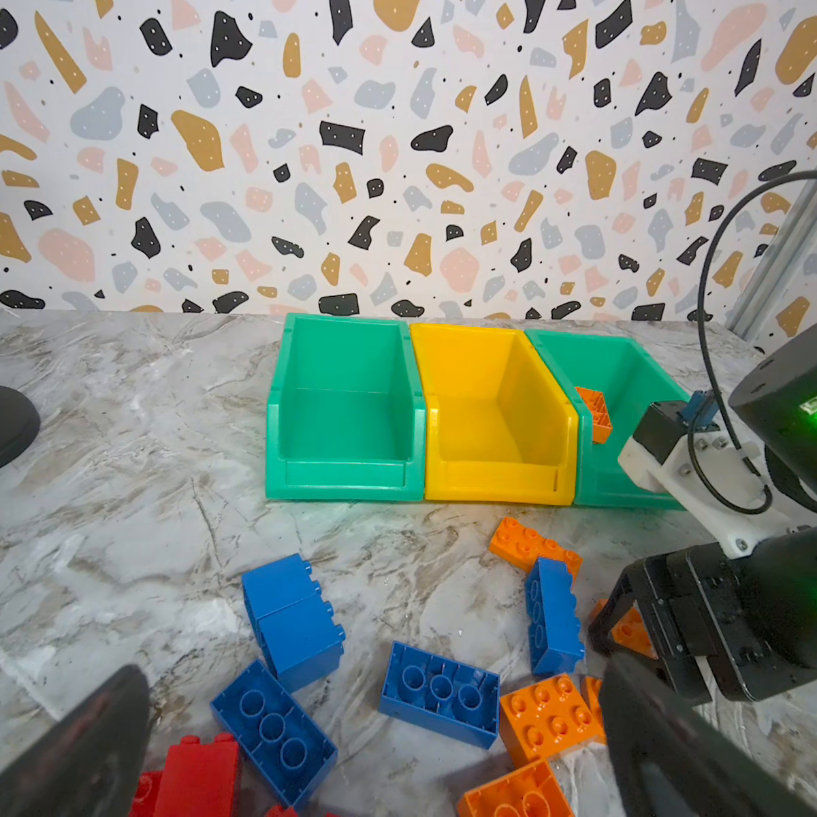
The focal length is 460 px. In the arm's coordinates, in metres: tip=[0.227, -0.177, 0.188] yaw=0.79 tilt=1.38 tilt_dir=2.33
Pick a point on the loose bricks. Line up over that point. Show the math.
Loose bricks: at (440, 697)
Going straight down, the gripper lands: below the picture
Gap right in the picture ≈ 0.062 m
Gap up in the picture ≈ 0.073 m
Picture right, in the arm's axes = (cos(yaw), sin(yaw)) = (cos(0.79), sin(0.79)) = (0.704, 0.710)
Picture up, in the arm's axes = (-sin(yaw), cos(yaw)) = (-0.710, 0.704)
Move = gap right × picture right + gap up × picture up = 0.062 × (0.704, 0.710) + 0.073 × (-0.710, 0.704) = (-0.008, 0.095) m
Target = tip + move = (0.227, -0.177) + (-0.008, 0.095) = (0.219, -0.082) m
Distance to move = √((-0.008)² + 0.095²) = 0.095 m
Lined up before moving (within 0.02 m)? 0.095 ≥ 0.02, so no
